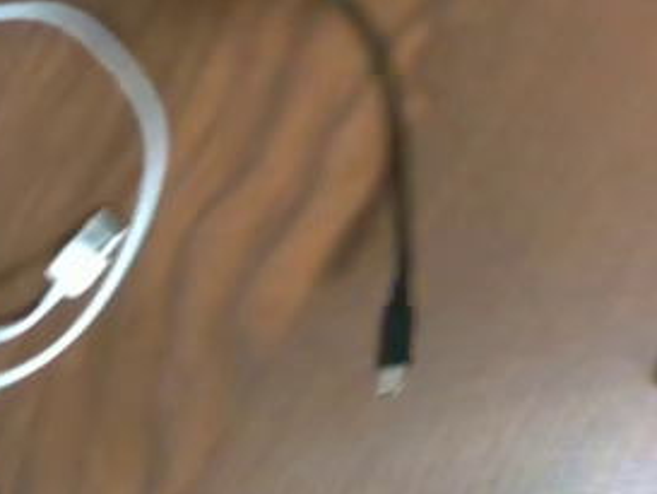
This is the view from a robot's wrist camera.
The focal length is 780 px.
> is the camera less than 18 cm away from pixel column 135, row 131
no
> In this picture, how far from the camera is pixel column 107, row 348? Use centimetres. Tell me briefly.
Pixel column 107, row 348 sits about 26.4 cm away.
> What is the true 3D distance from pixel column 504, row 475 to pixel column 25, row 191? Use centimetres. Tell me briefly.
That's roughly 18.4 cm.
